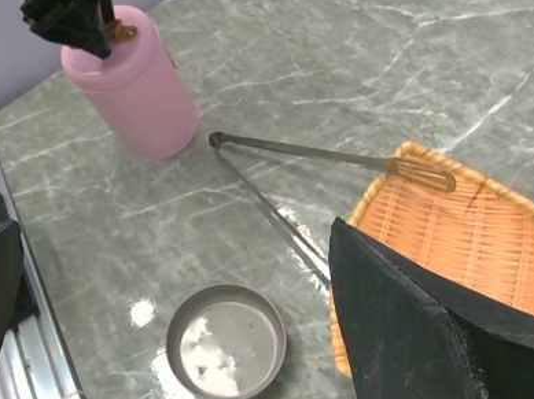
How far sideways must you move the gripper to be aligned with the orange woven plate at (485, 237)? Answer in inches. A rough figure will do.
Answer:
right by 10
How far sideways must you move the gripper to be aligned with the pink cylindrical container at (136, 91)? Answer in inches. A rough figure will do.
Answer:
left by 2
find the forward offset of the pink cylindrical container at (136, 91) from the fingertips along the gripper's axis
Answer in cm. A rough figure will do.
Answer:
35
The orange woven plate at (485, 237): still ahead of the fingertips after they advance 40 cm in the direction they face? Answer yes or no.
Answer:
No.
